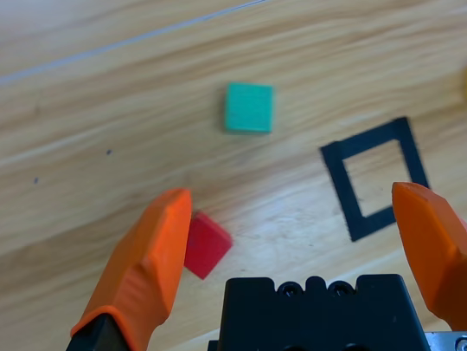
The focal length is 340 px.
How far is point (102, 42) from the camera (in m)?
0.308
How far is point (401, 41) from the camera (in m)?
0.353
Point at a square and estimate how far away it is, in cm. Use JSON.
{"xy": [396, 129], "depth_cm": 35.5}
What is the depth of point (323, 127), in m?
0.342
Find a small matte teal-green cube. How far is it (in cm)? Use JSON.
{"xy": [250, 102], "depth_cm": 28.9}
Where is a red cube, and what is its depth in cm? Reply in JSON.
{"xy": [209, 242], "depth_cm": 28.5}
